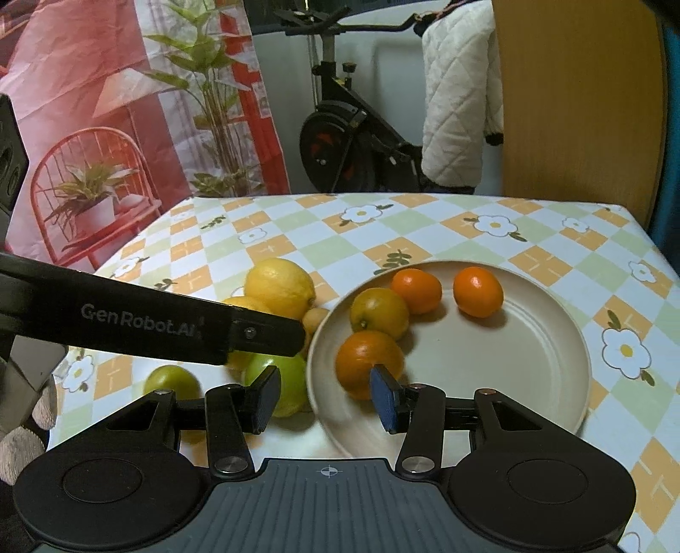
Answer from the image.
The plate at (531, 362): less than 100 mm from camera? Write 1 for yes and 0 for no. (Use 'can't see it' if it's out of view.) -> 0
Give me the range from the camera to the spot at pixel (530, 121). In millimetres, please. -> 403
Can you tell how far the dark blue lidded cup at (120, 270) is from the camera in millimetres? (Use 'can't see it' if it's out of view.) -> can't see it
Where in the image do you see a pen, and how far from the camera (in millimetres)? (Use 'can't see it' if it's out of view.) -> can't see it
